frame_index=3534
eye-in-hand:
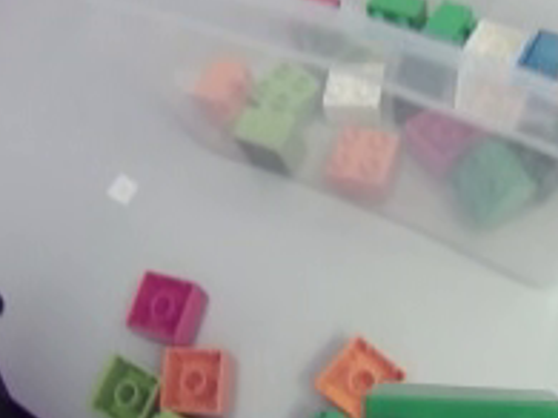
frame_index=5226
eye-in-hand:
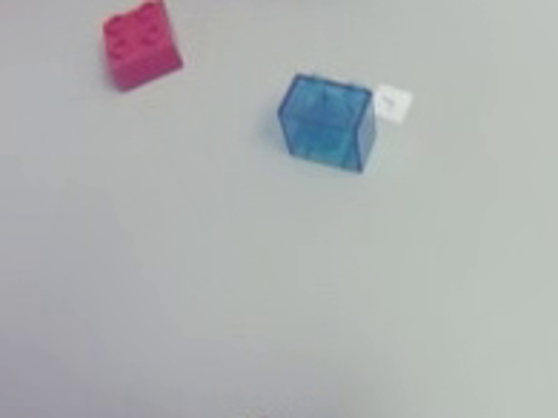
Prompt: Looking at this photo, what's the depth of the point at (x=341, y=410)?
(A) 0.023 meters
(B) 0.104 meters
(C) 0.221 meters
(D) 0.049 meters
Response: (C) 0.221 meters

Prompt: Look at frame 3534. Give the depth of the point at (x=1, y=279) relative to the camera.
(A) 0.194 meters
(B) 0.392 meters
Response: (B) 0.392 meters

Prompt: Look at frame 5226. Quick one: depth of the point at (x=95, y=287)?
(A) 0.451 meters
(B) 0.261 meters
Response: (B) 0.261 meters

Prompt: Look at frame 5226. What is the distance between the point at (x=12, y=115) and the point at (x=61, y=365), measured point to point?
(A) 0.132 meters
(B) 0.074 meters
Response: (A) 0.132 meters

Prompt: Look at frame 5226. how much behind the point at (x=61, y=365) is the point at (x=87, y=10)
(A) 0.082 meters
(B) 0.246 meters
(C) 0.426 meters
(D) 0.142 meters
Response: (A) 0.082 meters

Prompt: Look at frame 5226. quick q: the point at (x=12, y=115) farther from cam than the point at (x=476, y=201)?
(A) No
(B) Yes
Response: (B) Yes

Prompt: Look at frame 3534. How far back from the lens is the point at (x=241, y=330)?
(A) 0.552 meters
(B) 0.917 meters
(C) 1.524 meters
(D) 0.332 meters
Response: (D) 0.332 meters

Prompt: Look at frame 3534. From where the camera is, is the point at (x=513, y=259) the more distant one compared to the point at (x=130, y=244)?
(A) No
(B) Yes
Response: (A) No

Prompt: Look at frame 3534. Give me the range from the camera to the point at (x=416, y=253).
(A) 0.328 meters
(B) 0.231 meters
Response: (A) 0.328 meters

